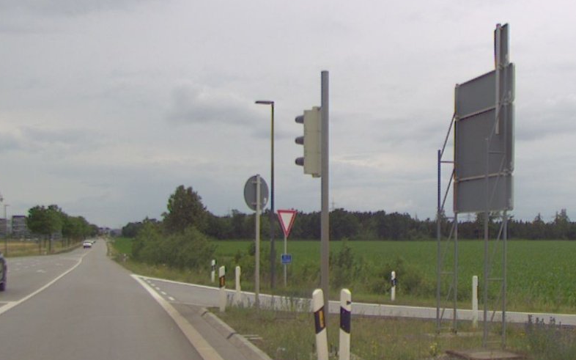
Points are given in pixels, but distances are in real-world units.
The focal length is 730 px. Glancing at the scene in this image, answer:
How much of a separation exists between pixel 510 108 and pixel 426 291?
14055mm

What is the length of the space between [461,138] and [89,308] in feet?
30.3

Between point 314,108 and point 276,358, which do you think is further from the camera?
point 314,108

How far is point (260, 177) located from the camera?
52.8ft

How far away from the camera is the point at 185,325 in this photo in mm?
13539

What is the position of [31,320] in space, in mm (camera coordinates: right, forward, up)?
(-4957, 14302, -2638)

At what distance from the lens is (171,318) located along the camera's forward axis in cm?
1505

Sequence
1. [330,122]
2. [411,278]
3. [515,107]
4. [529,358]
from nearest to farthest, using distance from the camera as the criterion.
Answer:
[529,358] < [330,122] < [515,107] < [411,278]

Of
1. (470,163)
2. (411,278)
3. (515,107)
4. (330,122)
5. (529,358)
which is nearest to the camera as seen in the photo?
(529,358)

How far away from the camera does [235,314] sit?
1462 cm

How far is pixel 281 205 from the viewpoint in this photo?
28095 millimetres

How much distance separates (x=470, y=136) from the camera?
13.2 meters

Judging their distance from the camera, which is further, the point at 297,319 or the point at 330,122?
the point at 297,319

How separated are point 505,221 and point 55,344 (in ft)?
23.7

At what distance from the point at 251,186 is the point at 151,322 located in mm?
3642

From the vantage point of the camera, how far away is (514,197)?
38.0 ft

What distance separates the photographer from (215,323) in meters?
13.9

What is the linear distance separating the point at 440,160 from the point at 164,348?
19.8 ft

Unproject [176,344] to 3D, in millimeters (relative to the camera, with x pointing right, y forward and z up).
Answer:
(-1671, 10877, -2380)

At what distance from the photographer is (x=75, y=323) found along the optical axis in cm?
1376

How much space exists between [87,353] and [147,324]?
389 centimetres

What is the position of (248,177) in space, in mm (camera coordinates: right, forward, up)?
(-839, 15922, 43)
